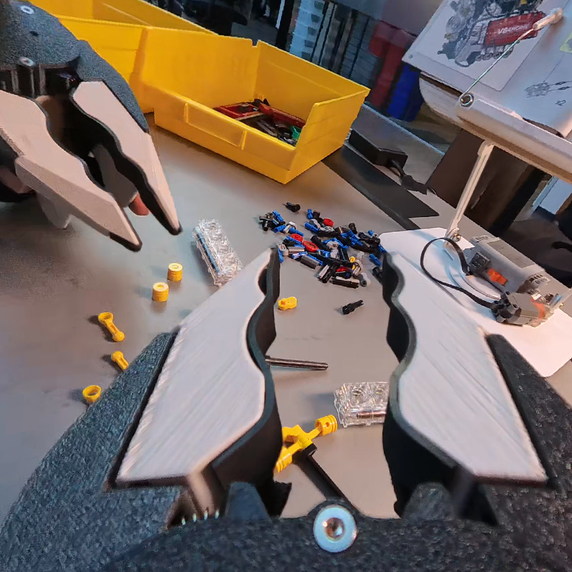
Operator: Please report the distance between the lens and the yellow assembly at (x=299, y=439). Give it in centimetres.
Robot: 19.5 centimeters
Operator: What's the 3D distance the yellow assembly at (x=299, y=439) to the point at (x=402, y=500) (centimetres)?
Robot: 6.2 centimeters
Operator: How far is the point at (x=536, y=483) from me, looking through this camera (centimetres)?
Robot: 5.5 centimeters
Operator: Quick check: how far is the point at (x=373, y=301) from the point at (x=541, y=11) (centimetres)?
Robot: 28.3 centimeters
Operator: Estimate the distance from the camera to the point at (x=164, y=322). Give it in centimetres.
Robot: 24.8 centimeters
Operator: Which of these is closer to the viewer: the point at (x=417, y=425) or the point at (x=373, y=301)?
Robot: the point at (x=417, y=425)
